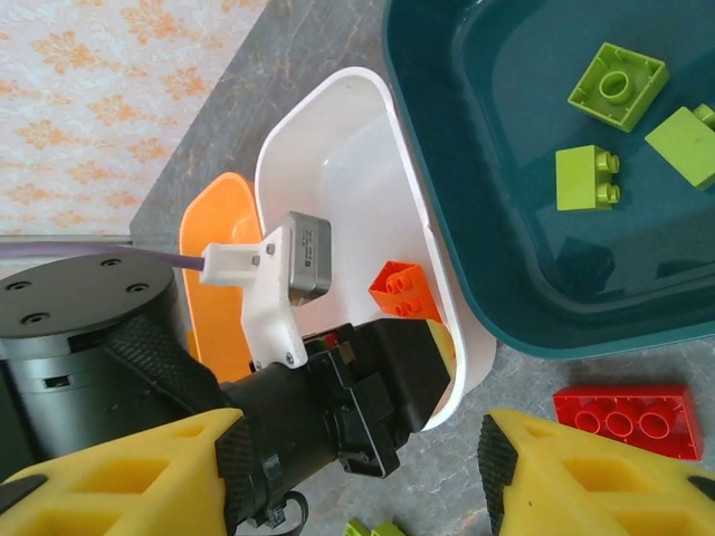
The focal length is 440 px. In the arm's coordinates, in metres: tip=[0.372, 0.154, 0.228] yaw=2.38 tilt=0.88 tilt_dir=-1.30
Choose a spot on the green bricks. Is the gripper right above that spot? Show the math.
Green bricks: pixel (617, 85)
Going straight down, the gripper lands at: (614, 325)
Gap right in the image ~ -0.006 m
Gap up in the image ~ 0.120 m
Image right, in the arm's axes = (cos(yaw), sin(yaw)) = (cos(2.38), sin(2.38)) = (-0.724, 0.690)
Image up, in the arm's axes = (-sin(yaw), cos(yaw)) = (-0.690, -0.724)
Move = gap right * image right + gap up * image up = -0.006 * (-0.724, 0.690) + 0.120 * (-0.690, -0.724) = (-0.078, -0.091) m
Target = tip + move = (0.372, 0.154) + (-0.078, -0.091) = (0.294, 0.063) m
Distance to move = sqrt((-0.078)**2 + (-0.091)**2) = 0.120 m
Lined up (within 0.02 m)? 0.120 >= 0.02, so no
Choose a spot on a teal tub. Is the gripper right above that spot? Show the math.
Teal tub: pixel (448, 168)
Going straight down, the gripper lands at: (614, 325)
Gap right in the image ~ -0.089 m
Gap up in the image ~ 0.085 m
Image right, in the arm's axes = (cos(yaw), sin(yaw)) = (cos(2.38), sin(2.38)) = (-0.724, 0.690)
Image up, in the arm's axes = (-sin(yaw), cos(yaw)) = (-0.690, -0.724)
Move = gap right * image right + gap up * image up = -0.089 * (-0.724, 0.690) + 0.085 * (-0.690, -0.724) = (0.006, -0.123) m
Target = tip + move = (0.372, 0.154) + (0.006, -0.123) = (0.378, 0.031) m
Distance to move = sqrt(0.006**2 + (-0.123)**2) = 0.123 m
Lined up (within 0.02 m)? 0.123 >= 0.02, so no
